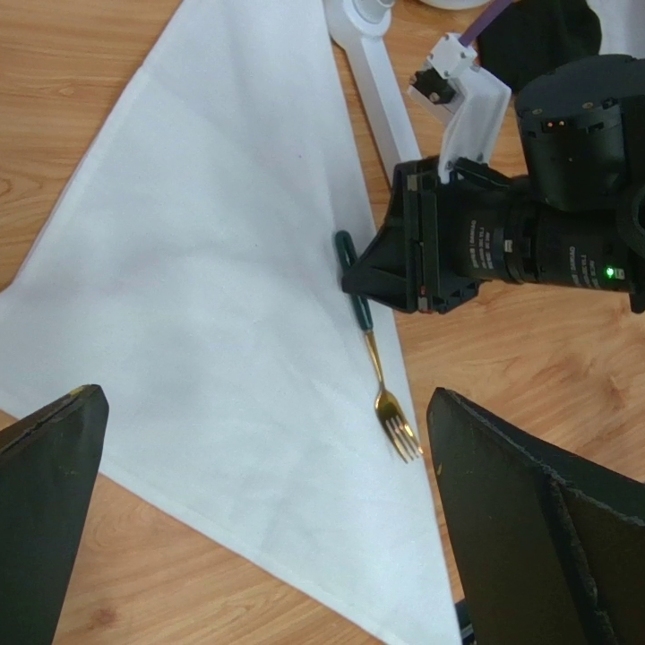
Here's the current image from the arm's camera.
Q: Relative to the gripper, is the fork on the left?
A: no
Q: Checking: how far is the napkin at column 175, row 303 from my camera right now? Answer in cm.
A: 39.6 centimetres
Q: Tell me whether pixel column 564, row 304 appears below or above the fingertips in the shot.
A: above
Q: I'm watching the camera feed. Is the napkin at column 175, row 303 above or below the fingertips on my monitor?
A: above
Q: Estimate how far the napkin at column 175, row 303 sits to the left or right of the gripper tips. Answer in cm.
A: left: 6.5 centimetres
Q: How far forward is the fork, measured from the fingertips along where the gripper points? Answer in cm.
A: 17.3 centimetres
